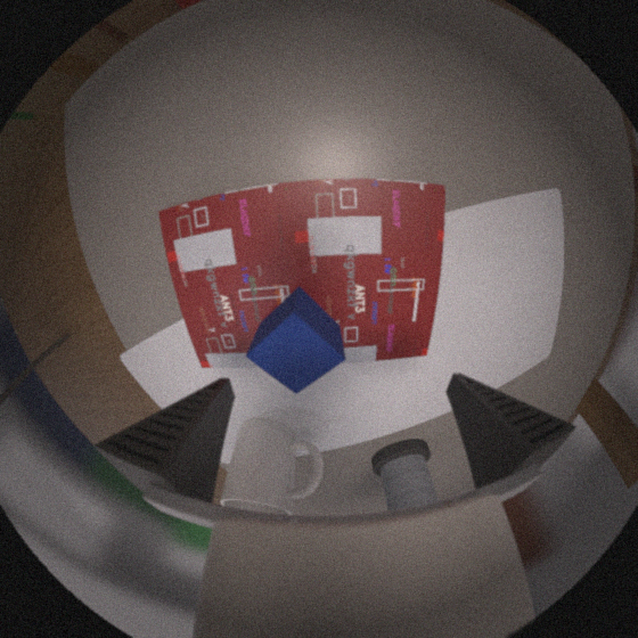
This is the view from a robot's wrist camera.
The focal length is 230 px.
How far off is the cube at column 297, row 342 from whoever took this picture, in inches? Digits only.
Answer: 5.1
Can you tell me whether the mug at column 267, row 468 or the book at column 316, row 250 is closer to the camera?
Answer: book
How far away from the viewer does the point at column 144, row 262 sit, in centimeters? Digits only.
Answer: 15.7
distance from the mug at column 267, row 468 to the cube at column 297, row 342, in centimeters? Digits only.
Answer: 14.8
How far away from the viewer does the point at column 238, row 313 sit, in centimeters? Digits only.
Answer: 16.9
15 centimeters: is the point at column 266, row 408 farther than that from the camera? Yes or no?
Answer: yes
